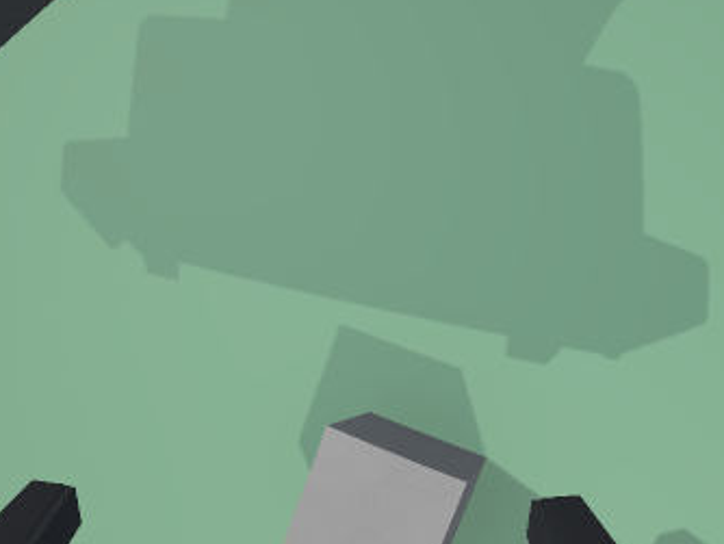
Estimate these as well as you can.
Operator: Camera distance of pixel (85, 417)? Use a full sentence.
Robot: Pixel (85, 417) lies at roughly 0.226 metres from the camera.
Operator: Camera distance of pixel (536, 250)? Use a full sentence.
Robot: Pixel (536, 250) lies at roughly 0.186 metres from the camera.
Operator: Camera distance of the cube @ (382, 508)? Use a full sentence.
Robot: The cube @ (382, 508) lies at roughly 0.155 metres from the camera.
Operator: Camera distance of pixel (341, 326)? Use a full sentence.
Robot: Pixel (341, 326) lies at roughly 0.201 metres from the camera.
